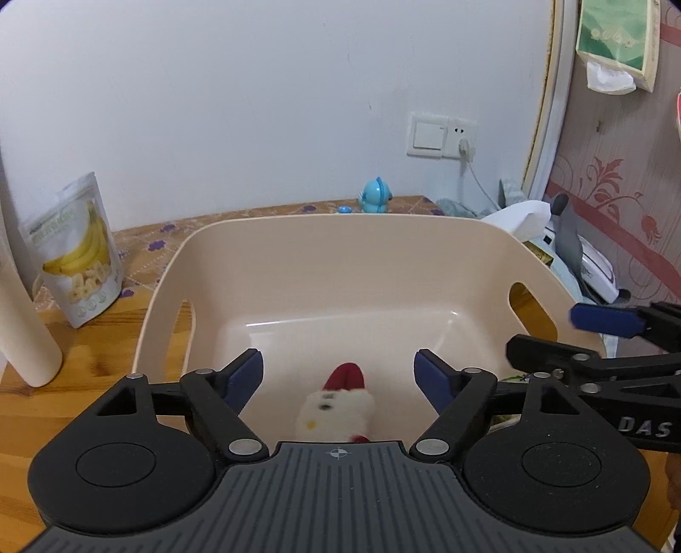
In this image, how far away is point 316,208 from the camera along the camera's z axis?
0.560 meters

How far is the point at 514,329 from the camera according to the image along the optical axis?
268 millimetres

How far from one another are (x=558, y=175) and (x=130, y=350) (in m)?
0.936

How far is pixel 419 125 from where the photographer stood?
55.3cm

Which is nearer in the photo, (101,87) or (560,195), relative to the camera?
(101,87)

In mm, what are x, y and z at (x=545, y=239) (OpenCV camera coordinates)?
(397, -76, 513)

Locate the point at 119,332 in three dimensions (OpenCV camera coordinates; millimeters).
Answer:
(-248, 61, 295)

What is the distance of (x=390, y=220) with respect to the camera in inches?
11.23

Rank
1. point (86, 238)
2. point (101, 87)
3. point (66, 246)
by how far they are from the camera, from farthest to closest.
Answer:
1. point (101, 87)
2. point (86, 238)
3. point (66, 246)

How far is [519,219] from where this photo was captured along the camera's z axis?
33.5cm

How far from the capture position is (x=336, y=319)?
1.089 ft

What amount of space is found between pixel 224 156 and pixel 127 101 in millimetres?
199

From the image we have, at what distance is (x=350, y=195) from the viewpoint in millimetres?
604

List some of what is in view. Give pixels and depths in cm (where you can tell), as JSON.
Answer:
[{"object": "banana-chip pouch", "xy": [76, 251], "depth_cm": 26.9}, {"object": "white bottle", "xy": [21, 298]}, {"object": "beige plastic bin", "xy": [341, 264], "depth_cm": 30.2}, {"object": "red hat", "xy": [345, 378], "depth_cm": 26.8}]

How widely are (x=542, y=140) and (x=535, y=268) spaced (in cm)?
63.8

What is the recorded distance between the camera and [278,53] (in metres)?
0.399

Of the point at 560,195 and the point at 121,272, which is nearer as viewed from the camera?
the point at 121,272

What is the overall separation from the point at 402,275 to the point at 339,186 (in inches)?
12.70
